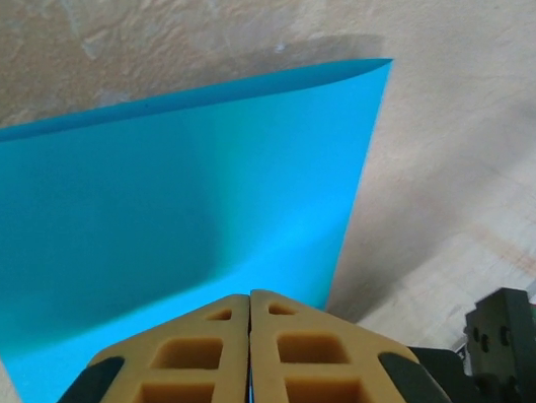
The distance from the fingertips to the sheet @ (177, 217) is 2.9 centimeters.
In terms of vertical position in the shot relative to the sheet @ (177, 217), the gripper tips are further down.
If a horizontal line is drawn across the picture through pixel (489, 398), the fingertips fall above it.
